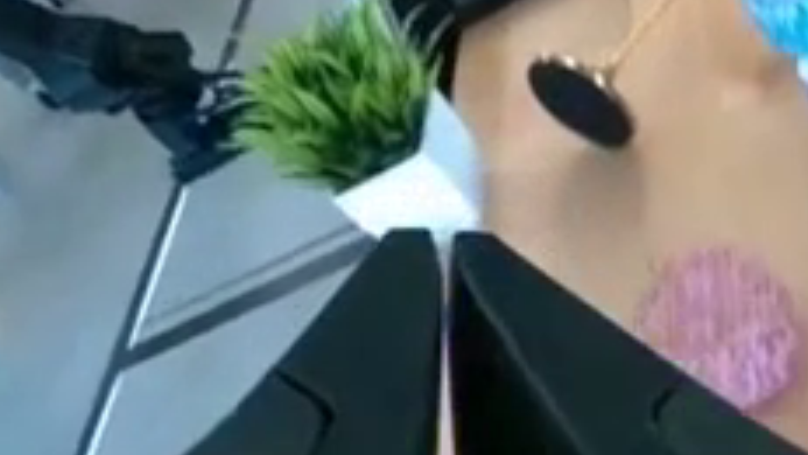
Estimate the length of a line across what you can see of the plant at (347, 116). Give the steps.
Real span ≈ 8.6 cm
Opposite edges: (302, 34), (378, 172)
Apparent span = sqrt((378 - 302)^2 + (172 - 34)^2) = 158 px
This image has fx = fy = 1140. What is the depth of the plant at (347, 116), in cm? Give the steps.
Distance from the camera = focal length * real span / apparent span = 1140 * 8.6 / 158 = 62.1 cm
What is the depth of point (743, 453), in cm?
6.6
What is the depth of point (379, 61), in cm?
61.9
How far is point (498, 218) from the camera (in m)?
0.649
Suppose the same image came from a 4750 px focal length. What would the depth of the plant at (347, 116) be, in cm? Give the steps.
Distance from the camera = focal length * real span / apparent span = 4750 * 8.6 / 158 = 258.5 cm
